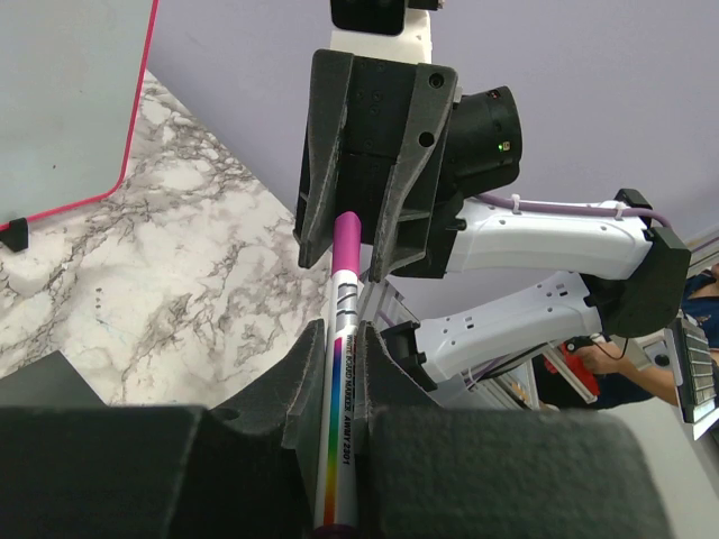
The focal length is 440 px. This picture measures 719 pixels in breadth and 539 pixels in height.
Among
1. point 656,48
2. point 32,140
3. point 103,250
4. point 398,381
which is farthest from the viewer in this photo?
point 656,48

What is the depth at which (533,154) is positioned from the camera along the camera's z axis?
0.670 m

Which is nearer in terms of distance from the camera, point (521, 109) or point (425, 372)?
point (425, 372)

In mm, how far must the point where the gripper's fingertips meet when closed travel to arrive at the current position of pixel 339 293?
14

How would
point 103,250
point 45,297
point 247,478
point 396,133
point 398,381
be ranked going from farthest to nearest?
point 103,250 > point 45,297 > point 396,133 > point 398,381 > point 247,478

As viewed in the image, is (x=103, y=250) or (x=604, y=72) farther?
(x=604, y=72)

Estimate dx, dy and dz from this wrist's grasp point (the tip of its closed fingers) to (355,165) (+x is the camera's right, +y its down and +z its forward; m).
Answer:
(0.002, -0.079, 0.092)

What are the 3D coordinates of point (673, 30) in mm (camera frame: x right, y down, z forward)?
(394, -310, 553)

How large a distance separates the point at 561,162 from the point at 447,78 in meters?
0.524

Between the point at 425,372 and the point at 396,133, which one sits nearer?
the point at 396,133

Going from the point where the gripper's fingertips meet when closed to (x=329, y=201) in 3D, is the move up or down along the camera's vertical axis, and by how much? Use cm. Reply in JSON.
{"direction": "up", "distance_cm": 5.3}

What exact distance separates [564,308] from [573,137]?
1.060 feet

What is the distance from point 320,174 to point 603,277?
33.7cm

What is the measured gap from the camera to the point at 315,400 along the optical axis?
0.082 metres

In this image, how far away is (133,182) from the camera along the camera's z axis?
548 mm

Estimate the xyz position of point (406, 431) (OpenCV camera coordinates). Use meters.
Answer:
(0.003, 0.012, 0.035)

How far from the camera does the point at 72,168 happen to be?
36.1 cm

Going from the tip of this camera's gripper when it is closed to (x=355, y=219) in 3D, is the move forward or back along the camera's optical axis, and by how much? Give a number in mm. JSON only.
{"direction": "forward", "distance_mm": 50}

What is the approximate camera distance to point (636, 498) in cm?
3.2

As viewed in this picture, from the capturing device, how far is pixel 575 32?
0.579 meters

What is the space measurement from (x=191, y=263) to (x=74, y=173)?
19.5 centimetres

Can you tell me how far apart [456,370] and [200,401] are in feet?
0.924

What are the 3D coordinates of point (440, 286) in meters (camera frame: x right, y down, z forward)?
(0.148, 0.023, 0.841)

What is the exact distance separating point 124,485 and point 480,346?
0.484 m

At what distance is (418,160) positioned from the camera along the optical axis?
0.684 feet

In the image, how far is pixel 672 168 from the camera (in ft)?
2.078

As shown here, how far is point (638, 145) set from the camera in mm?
628
